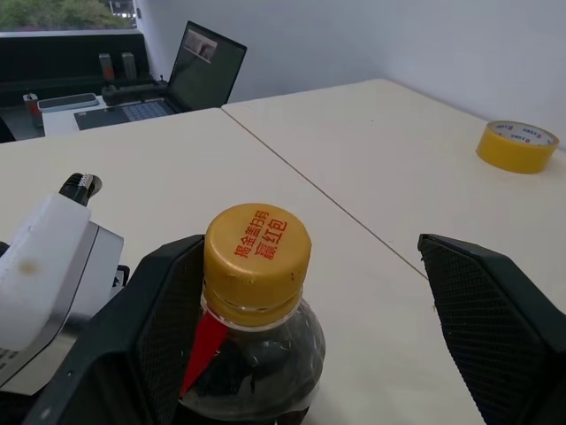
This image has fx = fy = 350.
farther one between the spot at pixel column 223, row 324 and the spot at pixel column 283, row 166:
the spot at pixel column 283, row 166
farther one between the spot at pixel column 210, row 393 and the spot at pixel column 547, row 181:
the spot at pixel column 547, row 181
estimated depth of the spot at pixel column 290, row 312:
97 mm
depth reading for the spot at pixel column 46, row 319:
86 mm
the spot at pixel column 242, row 230 distance from viewpoint:
92 mm
